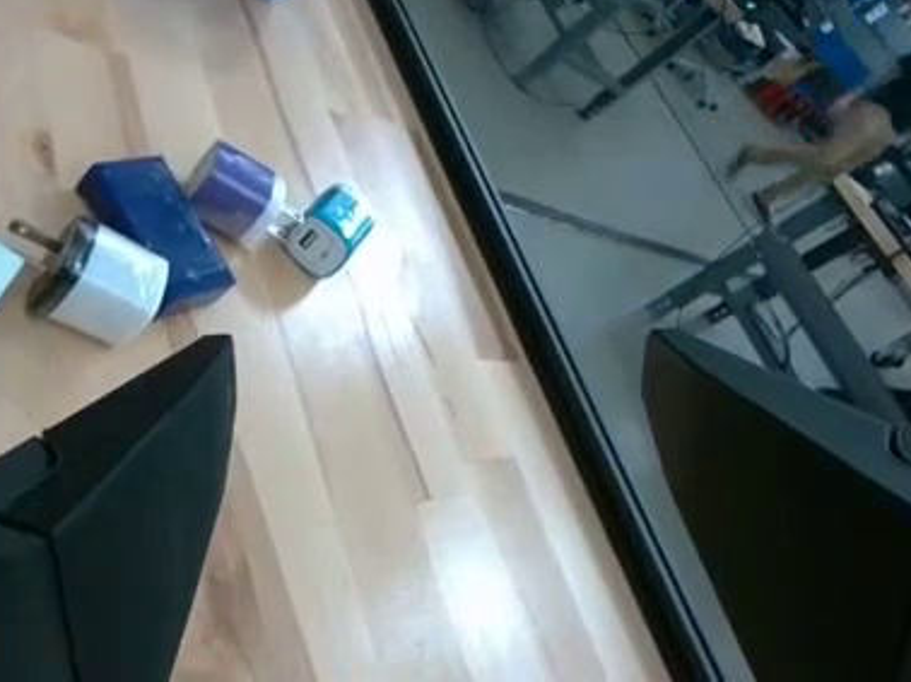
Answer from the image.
**If the left and right halves of the photo were swapped, would the white charger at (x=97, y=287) end up in the right half?**
yes

**Imagine wiping the image blank with a sideways stroke beginning at the left border. Does the white charger vanish ahead of the centre point?**
yes

